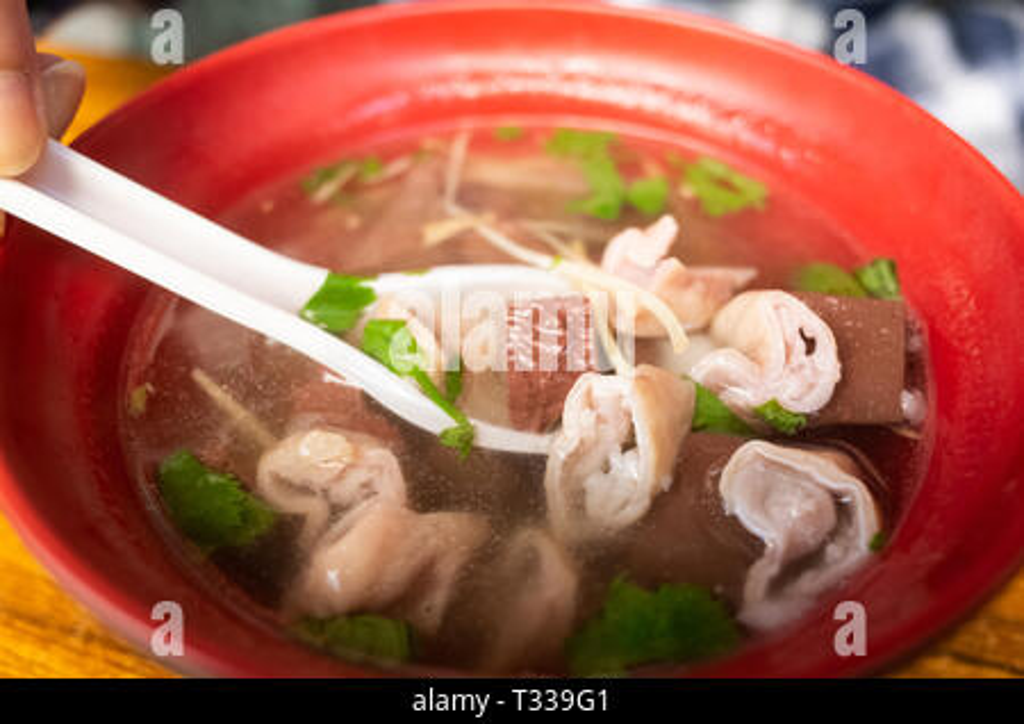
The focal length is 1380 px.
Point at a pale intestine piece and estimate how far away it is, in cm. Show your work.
Pixel: (390, 565)
Edge pixels: (290, 593), (485, 540)
Size in pixels = sqrt((485 - 290)**2 + (593 - 540)**2) = 202 px
True size ~ 3.5 cm
Depth = focal length * true size / size in pixels = 1380 * 3.5 / 202 = 23.9 cm
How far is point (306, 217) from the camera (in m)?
0.308
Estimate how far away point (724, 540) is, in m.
0.239
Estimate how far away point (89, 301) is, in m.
0.265
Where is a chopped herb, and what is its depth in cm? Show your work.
Pixel: (651, 629)
Edge pixels: (567, 645), (729, 615)
Size in pixels = sqrt((729 - 567)**2 + (645 - 615)**2) = 165 px
True size ~ 2.7 cm
Depth = focal length * true size / size in pixels = 1380 * 2.7 / 165 = 22.6 cm
